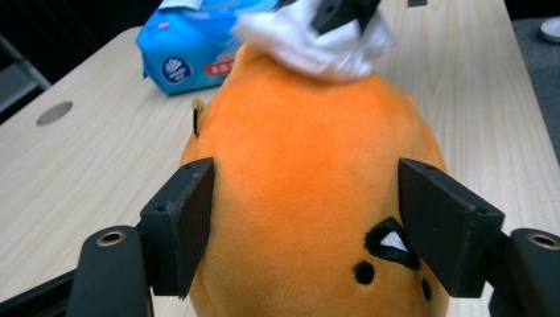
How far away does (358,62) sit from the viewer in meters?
0.110

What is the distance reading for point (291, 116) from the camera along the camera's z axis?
4.17 inches

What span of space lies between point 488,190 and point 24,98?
2.091 meters

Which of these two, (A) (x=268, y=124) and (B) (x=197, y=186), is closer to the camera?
(B) (x=197, y=186)

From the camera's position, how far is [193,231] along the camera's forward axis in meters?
0.074

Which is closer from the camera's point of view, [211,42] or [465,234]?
[465,234]

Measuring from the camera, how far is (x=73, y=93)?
40.7 centimetres

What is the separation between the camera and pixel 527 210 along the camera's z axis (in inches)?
6.16

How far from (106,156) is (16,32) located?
5.706 feet

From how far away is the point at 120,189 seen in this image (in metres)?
0.248

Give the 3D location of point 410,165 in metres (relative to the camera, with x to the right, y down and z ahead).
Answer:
(0.039, 0.002, 0.086)

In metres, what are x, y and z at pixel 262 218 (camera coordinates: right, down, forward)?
(-0.005, 0.017, 0.081)

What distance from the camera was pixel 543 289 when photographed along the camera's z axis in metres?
0.049

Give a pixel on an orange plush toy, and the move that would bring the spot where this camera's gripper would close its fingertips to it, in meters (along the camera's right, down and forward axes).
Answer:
(297, 198), offset (-0.005, 0.004, -0.032)

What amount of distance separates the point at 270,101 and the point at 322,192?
4.5cm

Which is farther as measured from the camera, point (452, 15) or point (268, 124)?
point (452, 15)

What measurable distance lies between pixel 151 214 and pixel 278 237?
3.4cm

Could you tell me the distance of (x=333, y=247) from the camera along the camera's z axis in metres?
0.078
